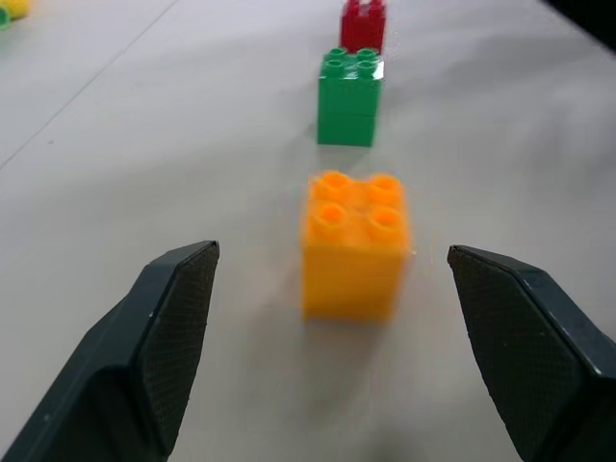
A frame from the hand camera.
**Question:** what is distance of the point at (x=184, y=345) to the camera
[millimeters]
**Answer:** 73 mm

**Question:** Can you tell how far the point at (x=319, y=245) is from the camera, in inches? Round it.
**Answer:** 4 in

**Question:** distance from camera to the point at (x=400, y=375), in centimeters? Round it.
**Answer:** 11 cm

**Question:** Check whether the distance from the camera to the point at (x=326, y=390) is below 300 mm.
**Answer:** yep

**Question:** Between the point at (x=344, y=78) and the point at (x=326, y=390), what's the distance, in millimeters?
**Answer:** 149 mm

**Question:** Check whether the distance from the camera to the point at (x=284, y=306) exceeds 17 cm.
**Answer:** nope

